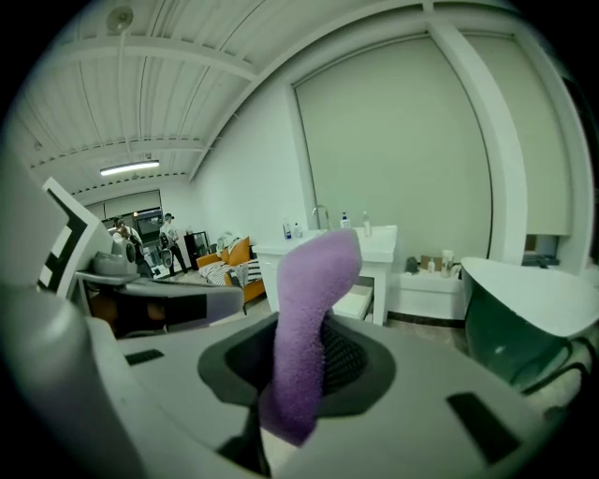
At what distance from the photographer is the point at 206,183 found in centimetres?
276.2

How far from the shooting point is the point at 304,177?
1282 millimetres

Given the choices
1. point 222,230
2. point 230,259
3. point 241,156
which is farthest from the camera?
point 222,230

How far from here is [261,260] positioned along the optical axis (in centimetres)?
112.4

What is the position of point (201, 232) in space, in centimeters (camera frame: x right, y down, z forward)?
(-274.5, -23.2, 342.2)

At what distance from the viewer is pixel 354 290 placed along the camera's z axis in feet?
2.32

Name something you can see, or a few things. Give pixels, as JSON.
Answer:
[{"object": "purple cloth", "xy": [314, 299]}]

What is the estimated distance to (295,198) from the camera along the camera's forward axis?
1330mm

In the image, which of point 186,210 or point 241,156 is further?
point 186,210

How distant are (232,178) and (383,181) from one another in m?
2.04

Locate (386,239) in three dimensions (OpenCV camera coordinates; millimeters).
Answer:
(481, -11, 733)

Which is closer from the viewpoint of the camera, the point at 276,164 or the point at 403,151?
the point at 403,151

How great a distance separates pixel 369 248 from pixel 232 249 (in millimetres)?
1926

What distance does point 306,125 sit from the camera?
1216 mm

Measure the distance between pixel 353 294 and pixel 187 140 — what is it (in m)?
3.47

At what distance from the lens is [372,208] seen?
1.08 meters

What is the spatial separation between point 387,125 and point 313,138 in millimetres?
692

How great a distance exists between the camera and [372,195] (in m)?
1.06
